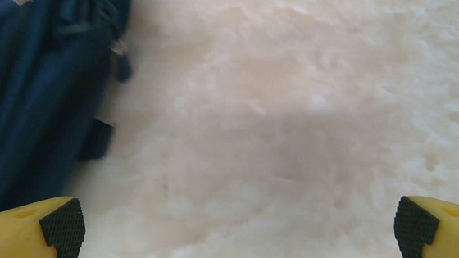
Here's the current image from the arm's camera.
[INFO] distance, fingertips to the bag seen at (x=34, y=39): 17 cm
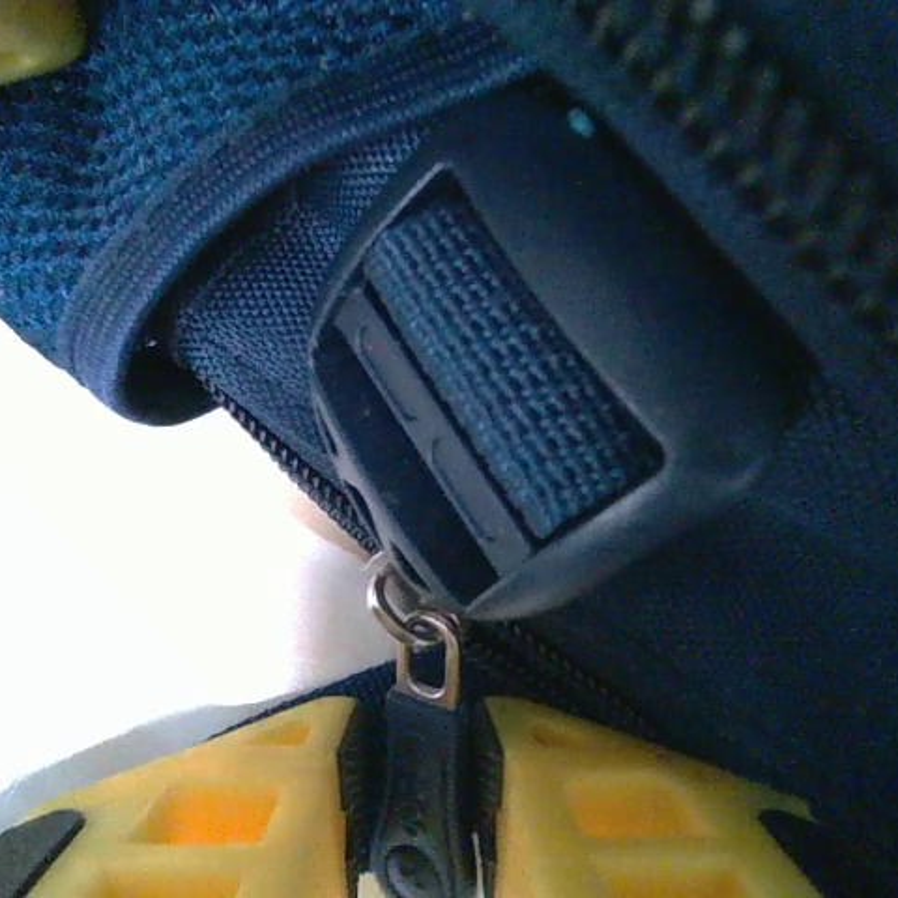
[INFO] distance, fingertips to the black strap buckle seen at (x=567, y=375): 6 cm
